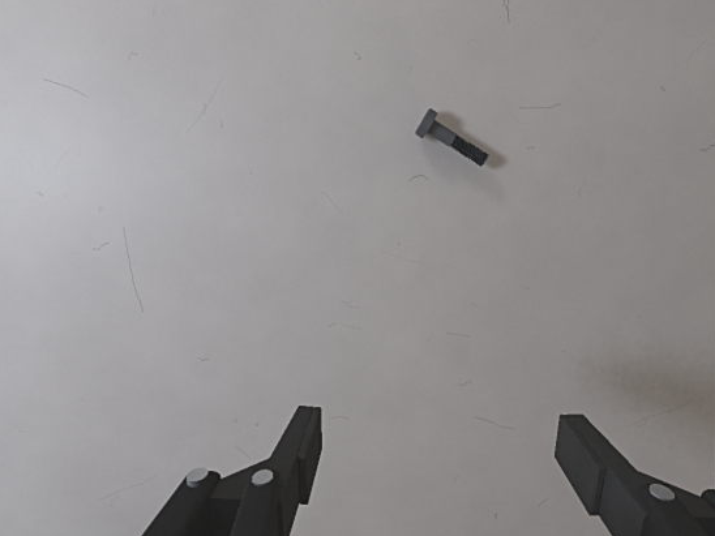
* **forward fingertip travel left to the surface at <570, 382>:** 12.4 cm
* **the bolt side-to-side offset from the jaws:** right by 1.6 cm
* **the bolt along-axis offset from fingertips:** 11.4 cm
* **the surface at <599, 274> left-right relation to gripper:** right
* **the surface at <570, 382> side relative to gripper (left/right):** right
